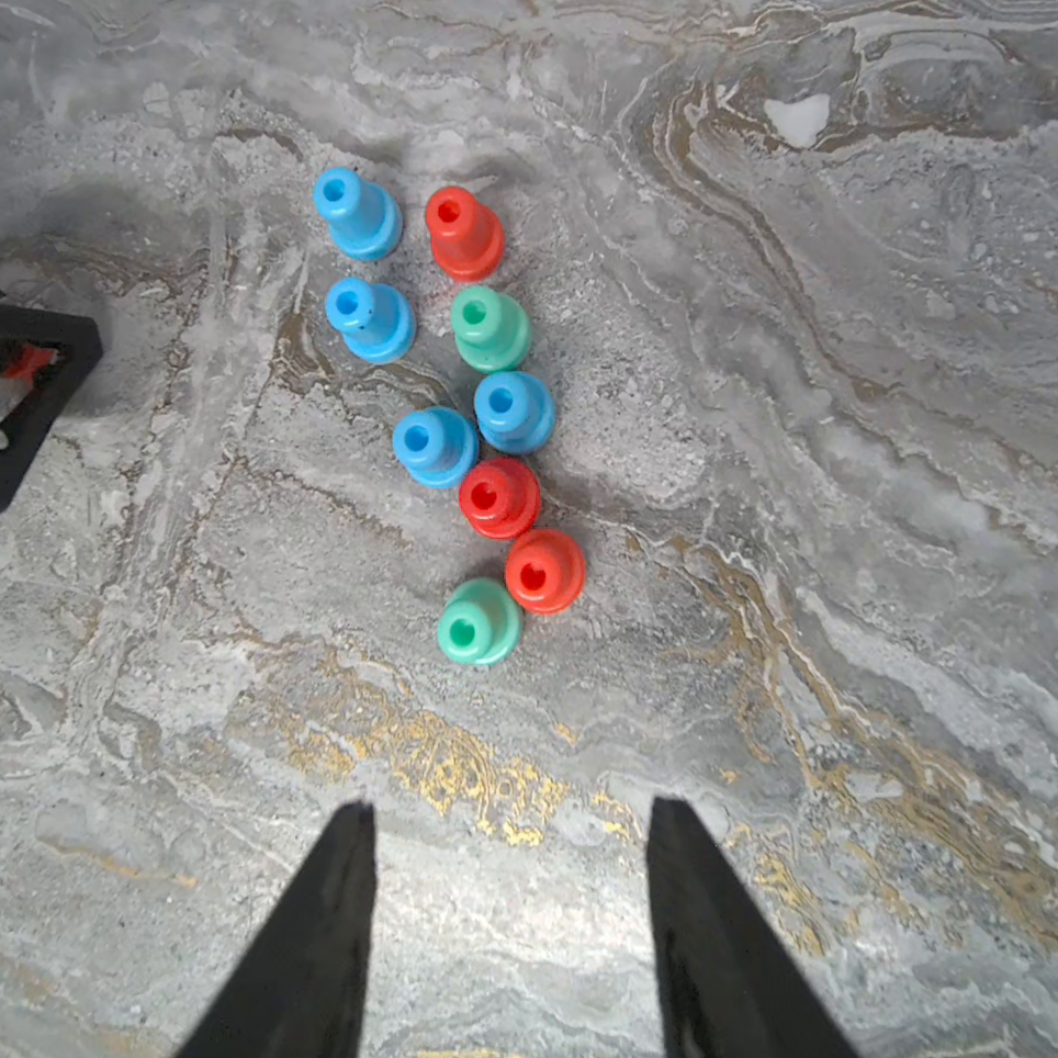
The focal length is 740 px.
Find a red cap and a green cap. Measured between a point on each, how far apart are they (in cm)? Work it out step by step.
Red cap: pixel (465, 228), depth ≈ 23.9 cm
Green cap: pixel (480, 621), depth ≈ 22.2 cm
Difference across the image ≈ 11.4 cm
Depth difference = 23.9 − 22.2 = 1.7 cm
Straight-line distance = √(difference across the image² + depth difference²) = √(11.4² + 1.7²) = 11.5 cm
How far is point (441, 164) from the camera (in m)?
0.280
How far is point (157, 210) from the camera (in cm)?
29.8
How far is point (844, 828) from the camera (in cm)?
22.8
